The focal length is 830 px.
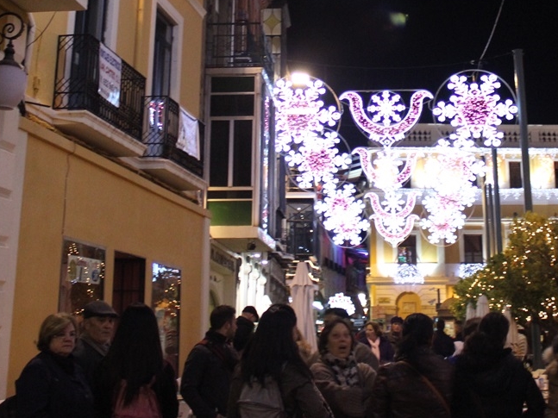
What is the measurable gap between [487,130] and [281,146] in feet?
18.9

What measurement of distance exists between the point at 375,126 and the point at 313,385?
12.8 meters

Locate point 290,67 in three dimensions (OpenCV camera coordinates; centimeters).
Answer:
(41, -502, 2966)

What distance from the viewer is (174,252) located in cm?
1336

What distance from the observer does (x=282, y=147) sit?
21.1m

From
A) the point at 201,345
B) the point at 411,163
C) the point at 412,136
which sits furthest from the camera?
the point at 412,136

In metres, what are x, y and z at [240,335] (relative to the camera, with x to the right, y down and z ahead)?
(-0.34, 1.14, 7.55)

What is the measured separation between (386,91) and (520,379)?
41.7ft

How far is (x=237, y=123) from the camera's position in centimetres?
1731

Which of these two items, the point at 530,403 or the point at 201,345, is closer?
the point at 530,403

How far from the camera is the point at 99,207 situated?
34.6ft

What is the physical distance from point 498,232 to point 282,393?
2451 centimetres

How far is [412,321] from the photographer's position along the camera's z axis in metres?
5.59

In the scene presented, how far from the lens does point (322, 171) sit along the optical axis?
2112 cm

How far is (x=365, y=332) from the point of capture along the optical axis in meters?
11.6

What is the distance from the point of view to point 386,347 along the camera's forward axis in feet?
38.7

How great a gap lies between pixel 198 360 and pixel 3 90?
290 centimetres

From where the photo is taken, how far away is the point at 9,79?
23.8 feet

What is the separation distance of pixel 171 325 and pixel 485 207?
68.4ft

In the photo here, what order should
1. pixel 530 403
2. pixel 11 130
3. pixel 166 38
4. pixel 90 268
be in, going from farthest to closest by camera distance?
pixel 166 38 > pixel 90 268 > pixel 11 130 > pixel 530 403

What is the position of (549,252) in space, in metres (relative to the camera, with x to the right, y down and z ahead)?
(7.89, 1.28, 23.79)

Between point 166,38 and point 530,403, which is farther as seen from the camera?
point 166,38

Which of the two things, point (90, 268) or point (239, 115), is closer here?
point (90, 268)
